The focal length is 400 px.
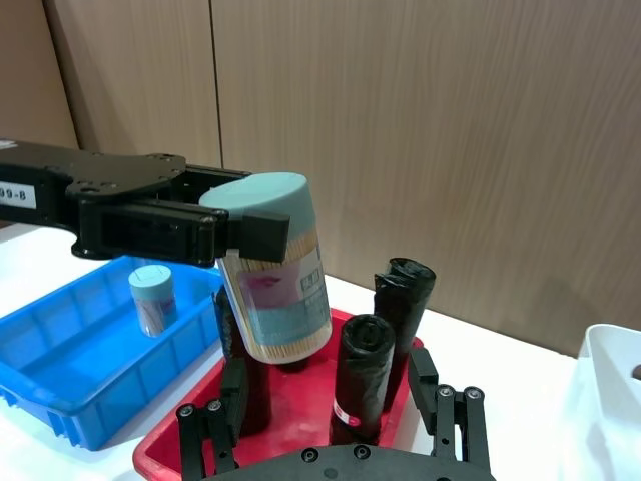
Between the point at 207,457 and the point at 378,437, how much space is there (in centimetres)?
15.9

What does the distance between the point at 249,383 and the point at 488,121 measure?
0.385m

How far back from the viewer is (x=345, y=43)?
1.650 ft

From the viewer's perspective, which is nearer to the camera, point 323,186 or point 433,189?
point 433,189

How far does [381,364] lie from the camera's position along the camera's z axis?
0.278 metres

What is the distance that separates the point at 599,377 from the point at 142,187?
46.8cm

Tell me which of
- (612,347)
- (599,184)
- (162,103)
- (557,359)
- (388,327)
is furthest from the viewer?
(162,103)

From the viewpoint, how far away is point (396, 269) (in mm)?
370

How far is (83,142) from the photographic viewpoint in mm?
862

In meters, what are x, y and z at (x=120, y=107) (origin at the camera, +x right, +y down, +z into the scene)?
(-0.385, -0.259, 0.761)

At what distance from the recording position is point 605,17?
1.216 feet

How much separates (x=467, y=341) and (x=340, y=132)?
1.106 feet

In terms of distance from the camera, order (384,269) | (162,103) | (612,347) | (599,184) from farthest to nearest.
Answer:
(162,103)
(384,269)
(599,184)
(612,347)

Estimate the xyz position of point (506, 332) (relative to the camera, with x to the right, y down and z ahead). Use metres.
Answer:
(0.261, 0.127, 0.546)

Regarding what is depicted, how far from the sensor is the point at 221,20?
0.578 meters

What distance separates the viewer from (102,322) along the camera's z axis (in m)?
0.524

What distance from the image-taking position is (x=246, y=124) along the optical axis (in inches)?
24.78

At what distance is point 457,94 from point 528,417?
1.222 ft

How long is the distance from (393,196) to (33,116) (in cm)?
72.7

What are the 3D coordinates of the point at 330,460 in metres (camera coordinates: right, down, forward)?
(0.003, 0.062, 0.110)

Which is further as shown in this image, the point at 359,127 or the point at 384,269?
the point at 384,269

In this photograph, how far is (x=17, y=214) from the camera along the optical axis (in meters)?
0.158

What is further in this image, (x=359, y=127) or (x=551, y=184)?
(x=359, y=127)
